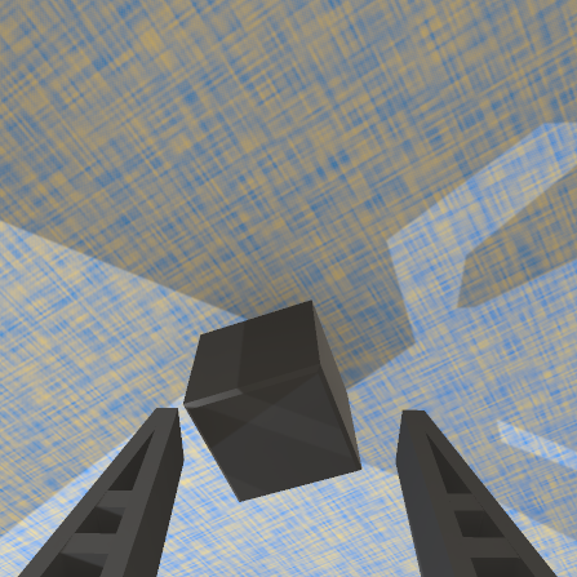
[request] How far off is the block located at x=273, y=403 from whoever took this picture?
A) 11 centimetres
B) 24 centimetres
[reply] A) 11 centimetres
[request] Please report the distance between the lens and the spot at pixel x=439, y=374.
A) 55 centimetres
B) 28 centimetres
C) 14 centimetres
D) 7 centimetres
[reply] C) 14 centimetres
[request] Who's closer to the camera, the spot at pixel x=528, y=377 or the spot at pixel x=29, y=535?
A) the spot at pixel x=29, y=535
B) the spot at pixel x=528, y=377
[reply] B) the spot at pixel x=528, y=377
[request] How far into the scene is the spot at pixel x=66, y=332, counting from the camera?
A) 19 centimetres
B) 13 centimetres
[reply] B) 13 centimetres
